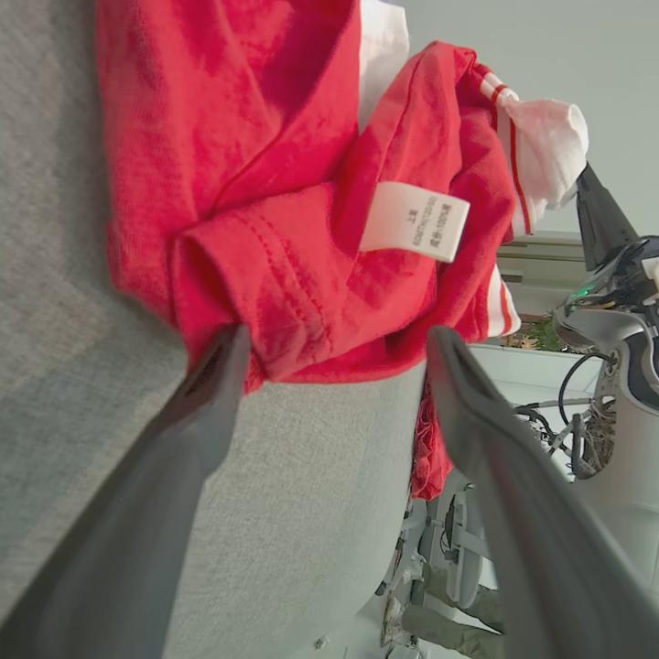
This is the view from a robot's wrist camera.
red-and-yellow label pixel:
Not visible
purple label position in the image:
Can't see any purple label
white label (x, y):
414,221
red hem (x, y):
285,303
